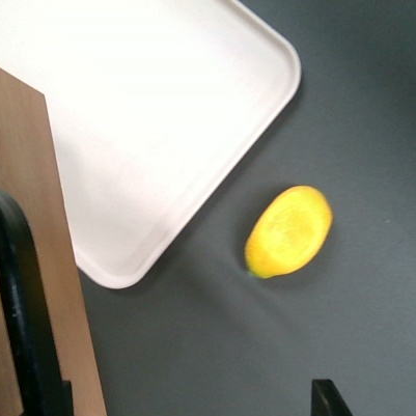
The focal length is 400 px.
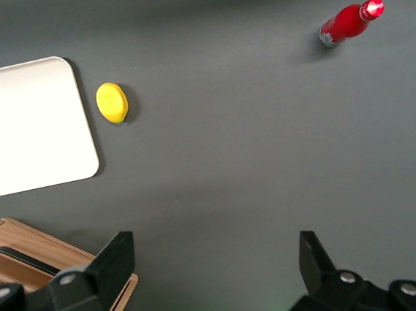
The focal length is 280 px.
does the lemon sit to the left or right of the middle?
left
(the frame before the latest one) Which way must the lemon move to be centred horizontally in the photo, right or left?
left
